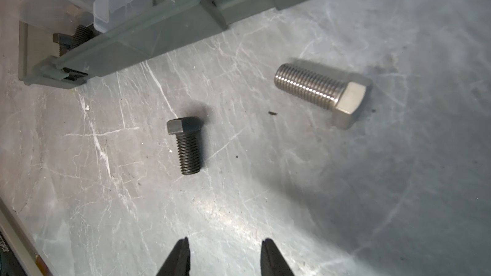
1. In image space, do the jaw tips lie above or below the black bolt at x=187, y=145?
The jaw tips appear below the black bolt at x=187, y=145 in the photo.
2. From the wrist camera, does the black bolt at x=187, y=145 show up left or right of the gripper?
Left, that's it.
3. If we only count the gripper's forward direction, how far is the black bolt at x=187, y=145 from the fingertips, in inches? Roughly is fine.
About 3 in, forward only.
